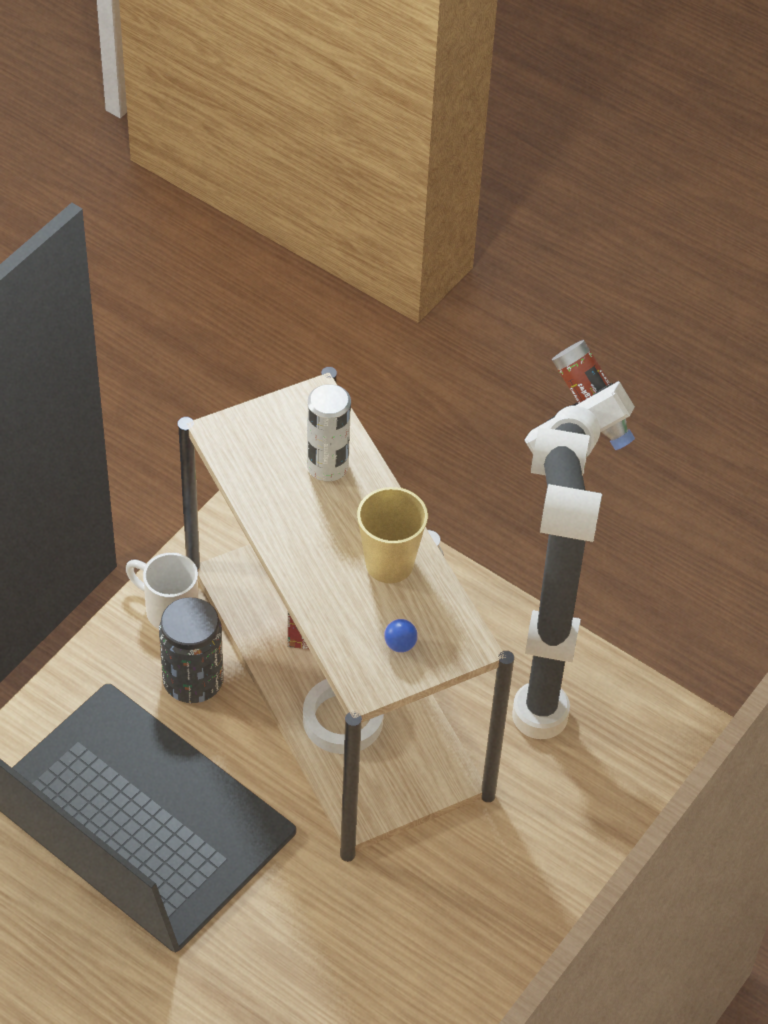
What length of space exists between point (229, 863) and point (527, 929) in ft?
1.262

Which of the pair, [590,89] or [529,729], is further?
[590,89]

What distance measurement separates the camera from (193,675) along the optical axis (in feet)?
10.230

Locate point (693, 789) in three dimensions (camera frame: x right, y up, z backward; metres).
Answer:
(0.324, -0.290, -2.498)

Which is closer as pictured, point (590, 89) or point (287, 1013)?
point (287, 1013)

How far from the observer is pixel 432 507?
4.171 m

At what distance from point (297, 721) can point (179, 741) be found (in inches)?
6.18

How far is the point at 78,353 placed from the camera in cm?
358.3

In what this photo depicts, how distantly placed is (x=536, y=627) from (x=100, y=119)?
209.3 cm

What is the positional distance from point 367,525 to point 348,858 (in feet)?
1.475

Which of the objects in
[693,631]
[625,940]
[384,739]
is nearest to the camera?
[625,940]

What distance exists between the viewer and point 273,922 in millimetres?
2987

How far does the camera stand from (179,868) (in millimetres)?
3015

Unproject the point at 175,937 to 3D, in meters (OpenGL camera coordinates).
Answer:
(-0.255, -0.520, -2.919)

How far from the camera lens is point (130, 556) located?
13.405 ft

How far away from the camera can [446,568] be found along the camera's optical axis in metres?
2.923

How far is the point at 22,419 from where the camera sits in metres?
3.542

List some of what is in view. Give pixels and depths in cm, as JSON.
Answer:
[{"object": "mug", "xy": [164, 582], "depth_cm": 326.8}, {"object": "ball", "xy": [401, 635], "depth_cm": 281.7}]
